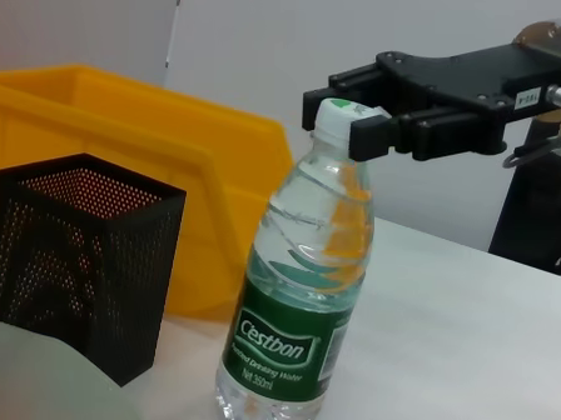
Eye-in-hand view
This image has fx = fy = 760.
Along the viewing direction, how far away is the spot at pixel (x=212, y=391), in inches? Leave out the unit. 17.0
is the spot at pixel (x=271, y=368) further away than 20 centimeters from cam yes
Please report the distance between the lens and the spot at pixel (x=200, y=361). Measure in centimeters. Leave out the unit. 46.0
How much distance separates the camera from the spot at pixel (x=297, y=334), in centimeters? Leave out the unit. 35.2
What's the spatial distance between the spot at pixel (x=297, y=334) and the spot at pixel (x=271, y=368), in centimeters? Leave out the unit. 2.4
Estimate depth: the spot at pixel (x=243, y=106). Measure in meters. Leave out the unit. 0.866
